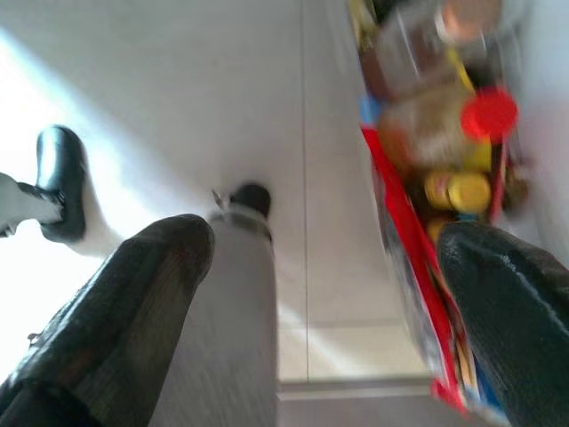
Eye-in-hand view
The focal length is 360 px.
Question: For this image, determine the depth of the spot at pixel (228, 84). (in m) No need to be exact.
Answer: Depth: 0.61 m.

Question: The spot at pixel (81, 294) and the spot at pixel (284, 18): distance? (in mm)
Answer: About 628 mm, straight-line.

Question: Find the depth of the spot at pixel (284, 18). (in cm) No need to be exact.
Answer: Its depth is about 59 cm.

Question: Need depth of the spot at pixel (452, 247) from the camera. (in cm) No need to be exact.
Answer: It's about 9 cm away.

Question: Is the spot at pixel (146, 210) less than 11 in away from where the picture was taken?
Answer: No

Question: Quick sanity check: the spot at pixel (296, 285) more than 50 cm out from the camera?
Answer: Yes

